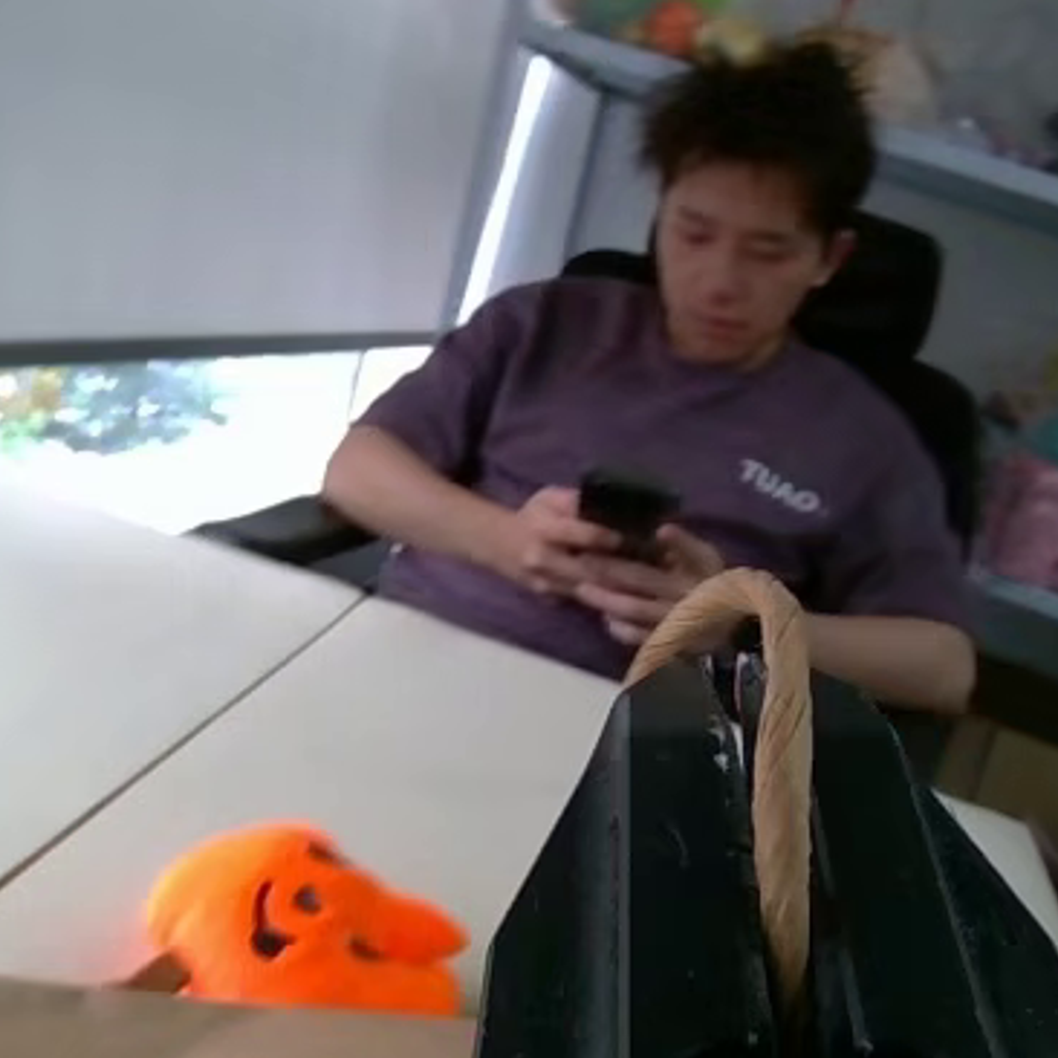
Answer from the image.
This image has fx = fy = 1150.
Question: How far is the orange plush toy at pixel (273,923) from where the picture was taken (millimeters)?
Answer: Around 307 mm

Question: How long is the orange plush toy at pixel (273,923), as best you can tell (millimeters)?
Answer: Around 94 mm

